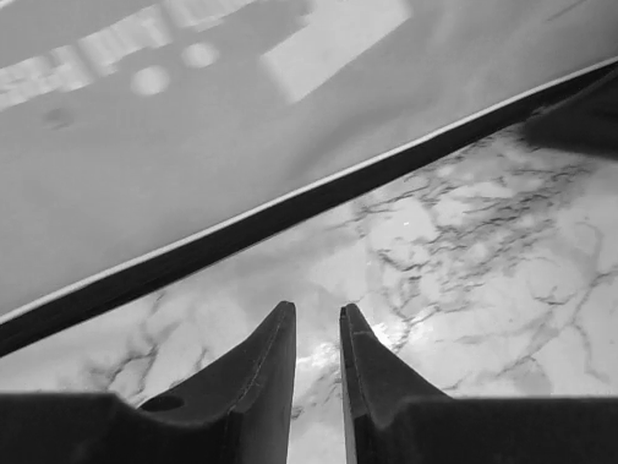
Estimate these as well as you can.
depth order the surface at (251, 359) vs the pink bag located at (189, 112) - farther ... the pink bag located at (189, 112)
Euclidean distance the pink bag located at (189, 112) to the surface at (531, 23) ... 19.9 cm
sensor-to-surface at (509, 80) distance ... 26.9 cm
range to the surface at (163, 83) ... 21.5 cm
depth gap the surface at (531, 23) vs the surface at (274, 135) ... 4.7 cm
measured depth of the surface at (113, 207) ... 21.7 cm
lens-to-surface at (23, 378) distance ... 22.2 cm
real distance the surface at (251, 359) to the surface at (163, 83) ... 15.7 cm
